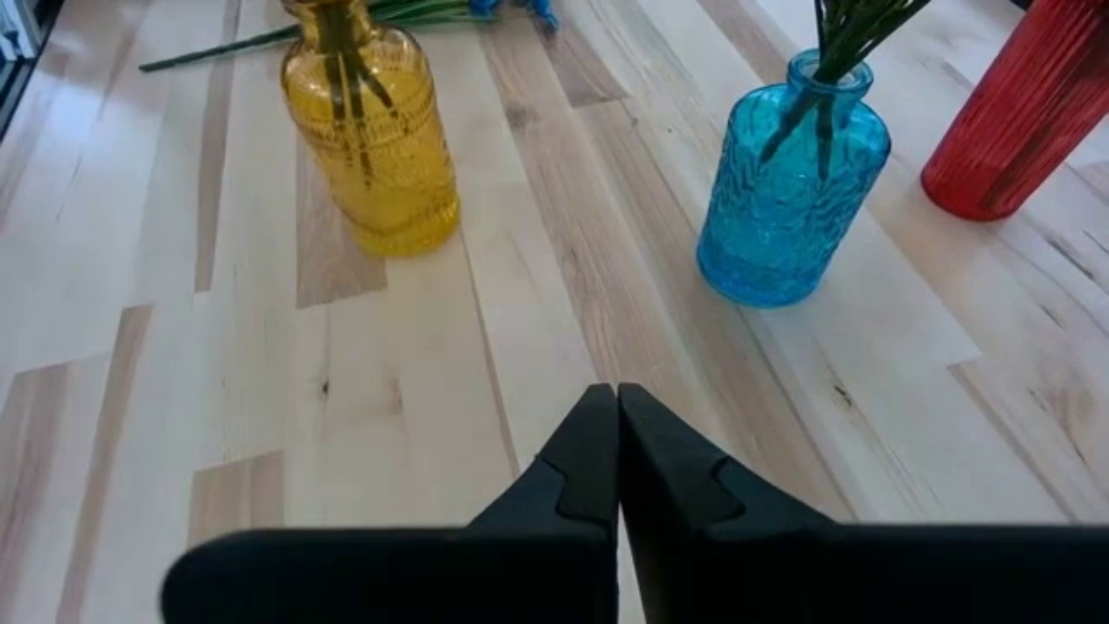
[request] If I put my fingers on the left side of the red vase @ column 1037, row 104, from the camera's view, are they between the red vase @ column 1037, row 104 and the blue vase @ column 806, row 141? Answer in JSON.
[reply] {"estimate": "yes"}
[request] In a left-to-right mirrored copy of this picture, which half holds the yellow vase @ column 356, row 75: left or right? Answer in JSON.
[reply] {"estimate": "right"}
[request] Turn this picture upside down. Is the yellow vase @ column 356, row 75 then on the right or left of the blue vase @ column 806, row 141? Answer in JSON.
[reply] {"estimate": "right"}
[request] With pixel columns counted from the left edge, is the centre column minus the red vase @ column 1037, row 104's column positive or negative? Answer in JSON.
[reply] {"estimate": "negative"}
